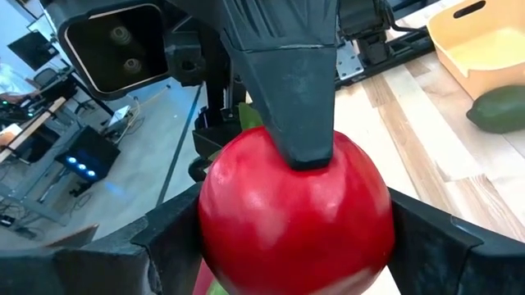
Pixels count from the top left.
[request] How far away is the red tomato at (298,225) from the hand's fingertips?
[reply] The straight-line distance between the gripper tips and the red tomato at (298,225) is 0.042 meters.
